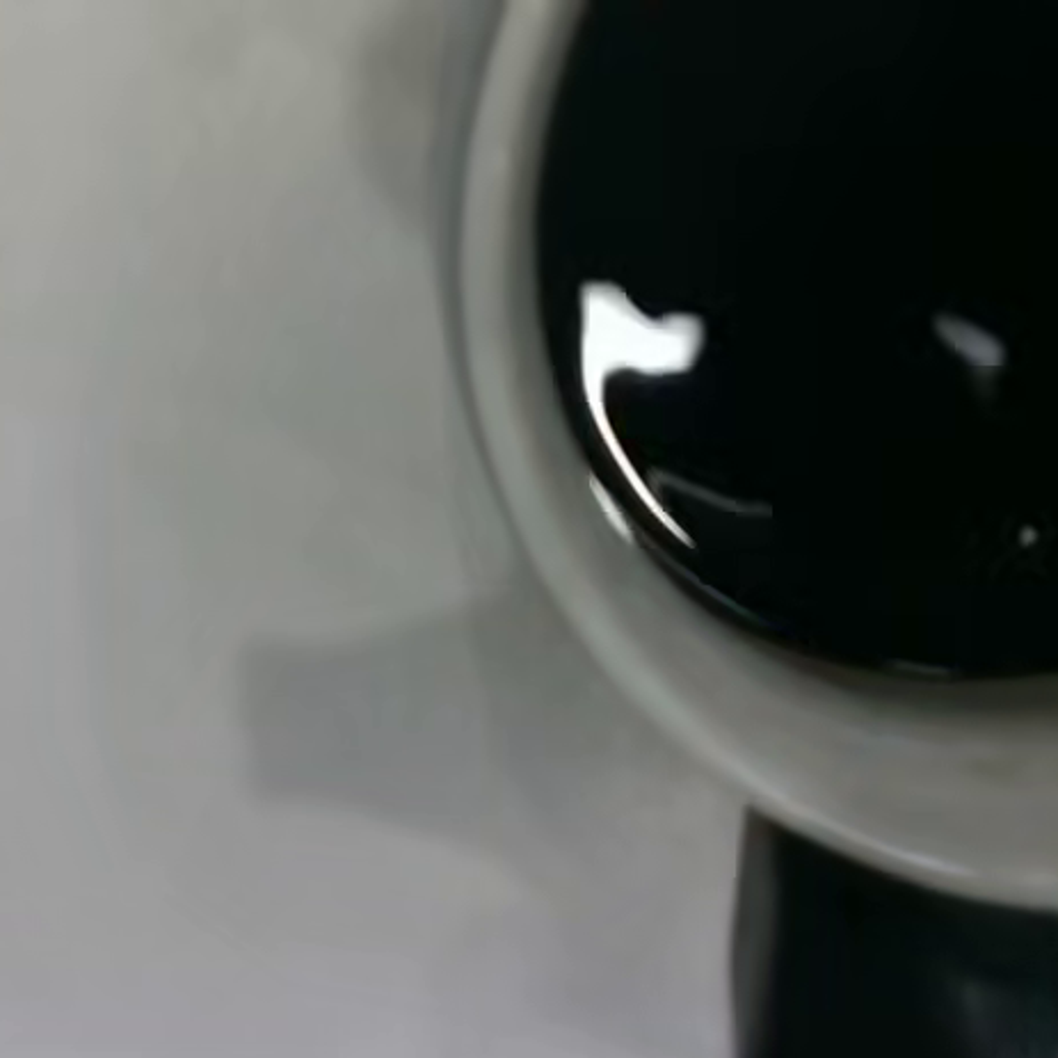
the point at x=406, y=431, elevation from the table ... 0.00 meters
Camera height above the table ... 0.19 meters
